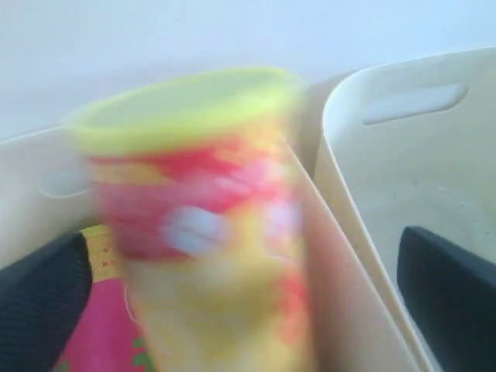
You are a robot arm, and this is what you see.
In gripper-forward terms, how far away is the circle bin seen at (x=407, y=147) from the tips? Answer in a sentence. The gripper's remaining advance to be level with the circle bin seen at (x=407, y=147) is 17.9 centimeters.
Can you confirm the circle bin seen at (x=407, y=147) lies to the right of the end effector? yes
